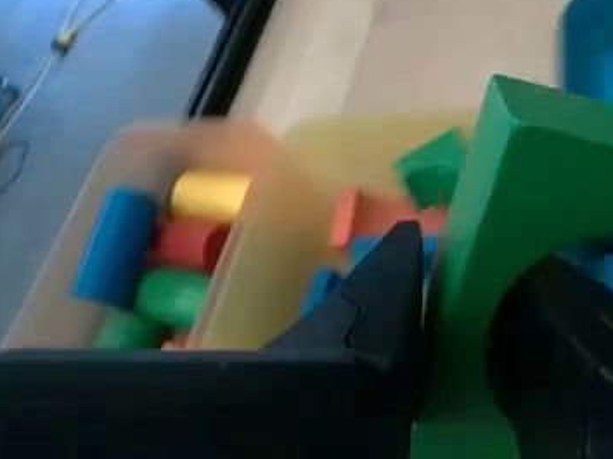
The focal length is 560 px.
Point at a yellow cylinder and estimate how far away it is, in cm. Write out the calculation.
Location: (206, 193)
Endpoints: (207, 217), (212, 172)
Apparent size = √((212 − 207)² + (217 − 172)²) = 45 px
Physical size ≈ 2.5 cm
Depth = focal length × physical size ÷ apparent size = 560 × 2.5 ÷ 45 = 31.1 cm
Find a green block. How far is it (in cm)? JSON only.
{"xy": [430, 167], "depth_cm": 21.4}
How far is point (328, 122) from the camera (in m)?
0.248
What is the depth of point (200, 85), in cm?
39.4
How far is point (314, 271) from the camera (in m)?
0.264
